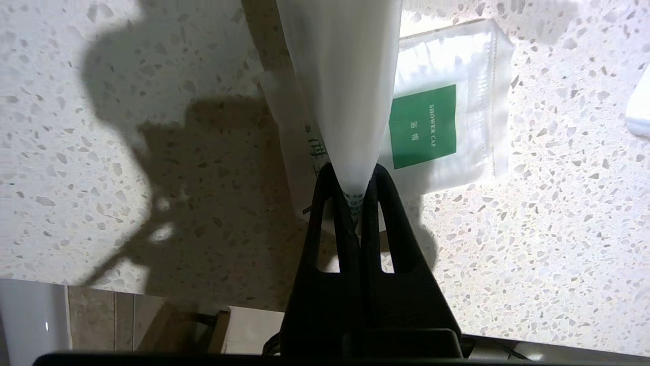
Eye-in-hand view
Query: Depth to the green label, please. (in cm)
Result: 13.7 cm.
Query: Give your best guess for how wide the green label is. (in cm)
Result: 2.8 cm.
